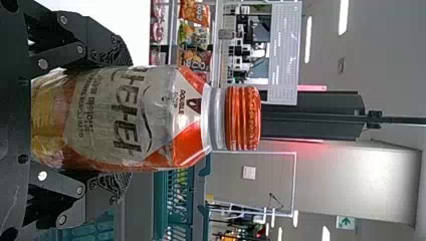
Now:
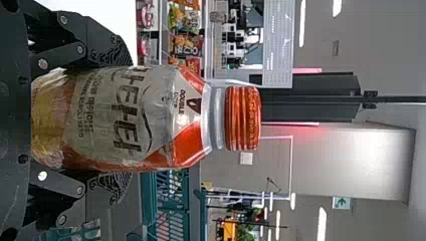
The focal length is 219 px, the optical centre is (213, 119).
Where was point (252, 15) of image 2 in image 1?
[259, 31]
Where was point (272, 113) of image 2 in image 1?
[276, 130]
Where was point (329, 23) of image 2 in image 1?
[334, 41]
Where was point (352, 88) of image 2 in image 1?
[356, 108]
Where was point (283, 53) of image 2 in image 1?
[289, 69]
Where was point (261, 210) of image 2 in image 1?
[263, 226]
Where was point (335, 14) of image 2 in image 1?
[340, 33]
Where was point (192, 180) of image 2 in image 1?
[197, 195]
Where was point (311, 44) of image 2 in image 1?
[317, 61]
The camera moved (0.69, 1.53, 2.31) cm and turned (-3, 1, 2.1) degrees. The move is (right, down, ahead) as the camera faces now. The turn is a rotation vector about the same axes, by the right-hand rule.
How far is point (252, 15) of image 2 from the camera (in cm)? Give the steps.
In image 1: (259, 31)
Lens distortion: small
Without the rotation = (259, 31) rotated by (3, -1, -2.1) degrees = (253, 16)
Parallax in x = 253 - 252 = 1 px, too small to triangulate
Depth ~ 850.9 cm
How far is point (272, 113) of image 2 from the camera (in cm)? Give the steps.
In image 1: (276, 130)
Lens distortion: small
Without the rotation = (276, 130) rotated by (3, -1, -2.1) degrees = (272, 116)
Parallax in y = 116 - 113 = 3 px, too small to triangulate
Depth ~ 151.0 cm
